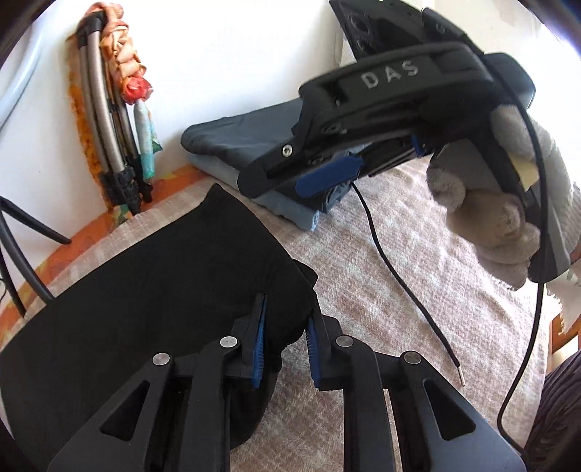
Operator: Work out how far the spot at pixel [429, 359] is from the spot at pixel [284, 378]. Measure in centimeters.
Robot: 12.2 cm.
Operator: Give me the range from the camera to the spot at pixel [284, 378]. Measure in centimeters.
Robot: 14.0 cm.
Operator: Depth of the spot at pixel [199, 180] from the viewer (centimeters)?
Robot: 32.4 cm.
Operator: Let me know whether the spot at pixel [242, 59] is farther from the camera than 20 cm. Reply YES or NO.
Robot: YES.
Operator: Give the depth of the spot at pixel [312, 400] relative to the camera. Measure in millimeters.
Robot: 128 mm.
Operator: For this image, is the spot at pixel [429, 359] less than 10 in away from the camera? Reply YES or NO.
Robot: YES.
